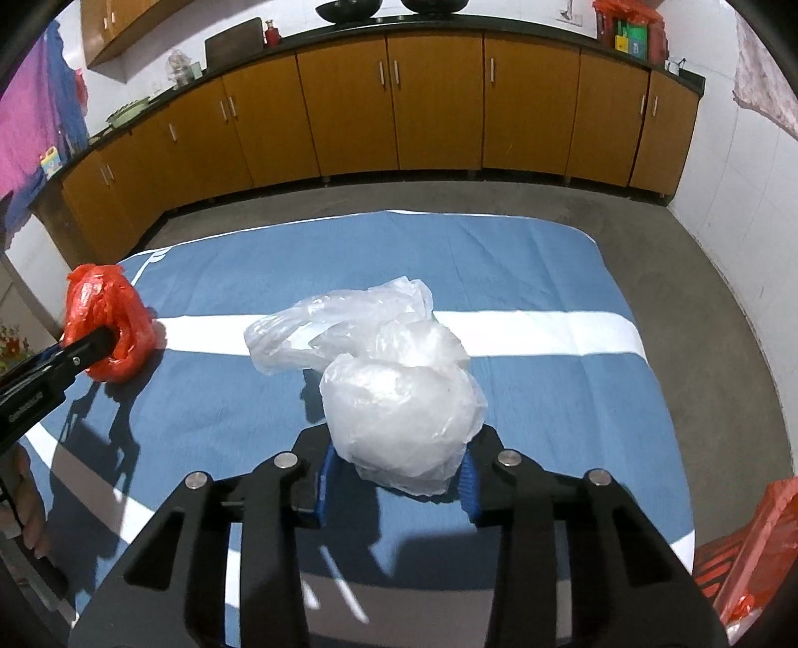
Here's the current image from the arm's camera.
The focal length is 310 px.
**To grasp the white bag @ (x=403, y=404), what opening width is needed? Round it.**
roughly 5 centimeters

